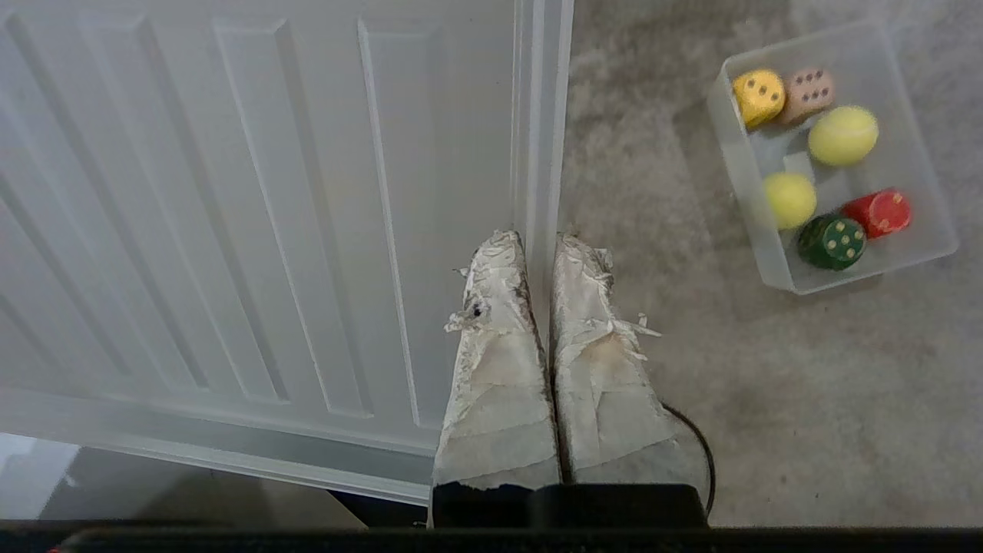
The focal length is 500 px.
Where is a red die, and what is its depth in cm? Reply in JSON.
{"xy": [878, 210], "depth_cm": 52.7}
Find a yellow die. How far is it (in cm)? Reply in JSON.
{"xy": [759, 89], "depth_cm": 53.7}
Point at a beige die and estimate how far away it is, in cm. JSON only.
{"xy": [810, 87], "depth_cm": 53.5}
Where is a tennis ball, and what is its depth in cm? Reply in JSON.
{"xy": [789, 190], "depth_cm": 52.3}
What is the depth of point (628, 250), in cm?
58.7
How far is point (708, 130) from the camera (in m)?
0.591
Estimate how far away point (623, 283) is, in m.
0.586
